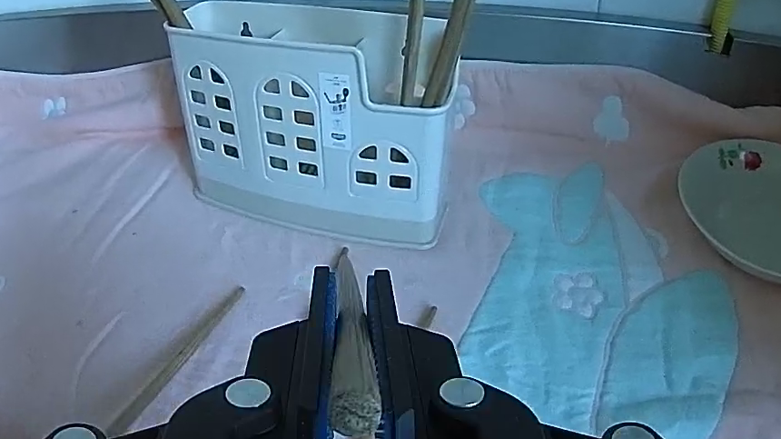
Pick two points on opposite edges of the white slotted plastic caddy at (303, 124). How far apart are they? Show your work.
Physical span ≈ 15.5 cm
Opposite edges: (292, 226), (317, 6)
Span in pixels = √((317 − 292)² + (226 − 6)²) = 221 px
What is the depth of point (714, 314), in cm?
29.7
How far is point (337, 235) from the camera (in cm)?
38.9
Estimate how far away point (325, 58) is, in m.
0.32
